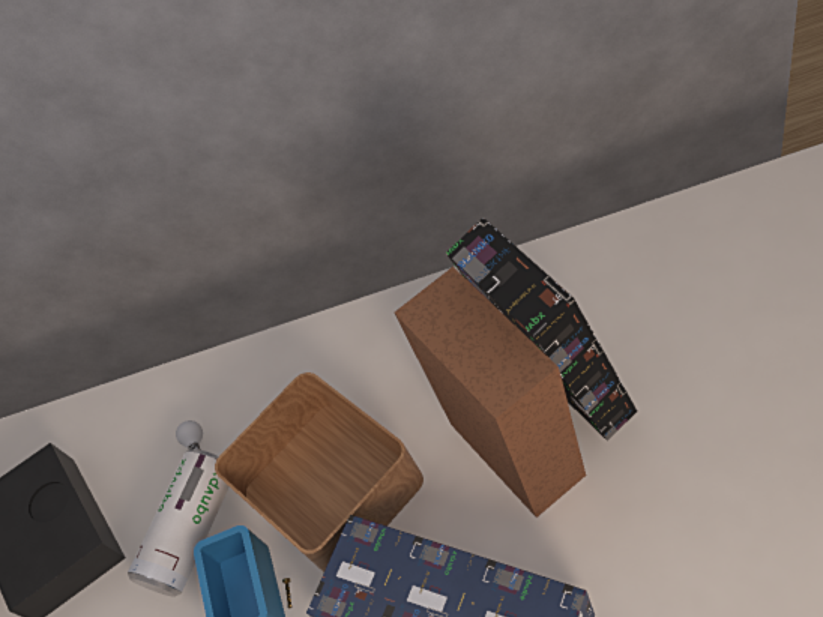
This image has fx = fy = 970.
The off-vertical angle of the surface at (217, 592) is 0°.
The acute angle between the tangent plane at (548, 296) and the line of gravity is 80°.
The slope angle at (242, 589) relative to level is 0°.
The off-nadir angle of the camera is 36°.
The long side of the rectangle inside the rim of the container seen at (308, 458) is 14 cm.
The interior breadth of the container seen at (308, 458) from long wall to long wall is 13 cm.
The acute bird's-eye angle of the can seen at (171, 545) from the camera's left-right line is 70°.
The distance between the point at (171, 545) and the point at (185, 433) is 13 cm.
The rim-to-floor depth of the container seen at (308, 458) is 7 cm.
